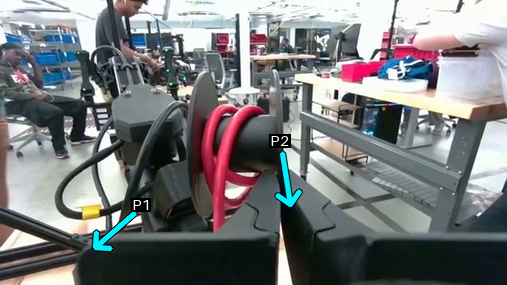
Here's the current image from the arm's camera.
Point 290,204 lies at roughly 8 cm from the camera.
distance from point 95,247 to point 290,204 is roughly 6 cm
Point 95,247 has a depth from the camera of 3 cm.
